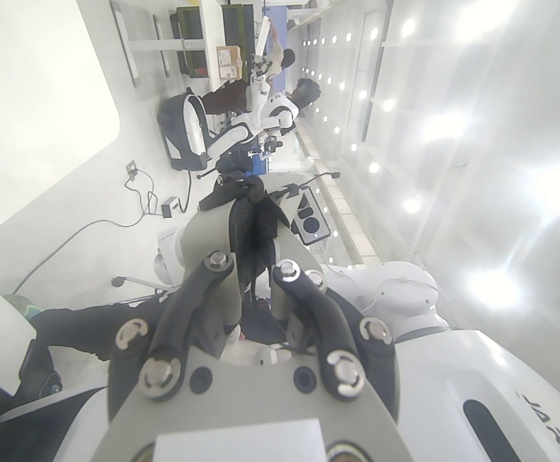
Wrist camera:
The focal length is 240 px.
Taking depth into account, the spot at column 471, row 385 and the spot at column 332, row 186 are 6.60 m apart.
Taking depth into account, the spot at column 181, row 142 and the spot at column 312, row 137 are 5.73 m apart.
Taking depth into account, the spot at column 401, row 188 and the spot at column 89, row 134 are 4.97 m apart.
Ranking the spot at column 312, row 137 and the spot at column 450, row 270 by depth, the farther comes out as the spot at column 312, row 137.
